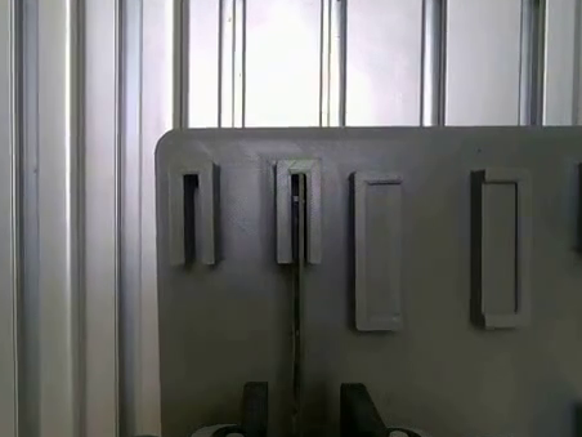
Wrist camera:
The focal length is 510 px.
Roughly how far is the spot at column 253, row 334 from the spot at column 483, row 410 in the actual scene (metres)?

Measured in 3D, the distance from the spot at column 253, row 334 to the spot at column 483, row 410 is 0.094 metres.

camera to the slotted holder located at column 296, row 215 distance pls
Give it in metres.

In camera coordinates, the slotted holder located at column 296, row 215 has a depth of 0.175 metres.

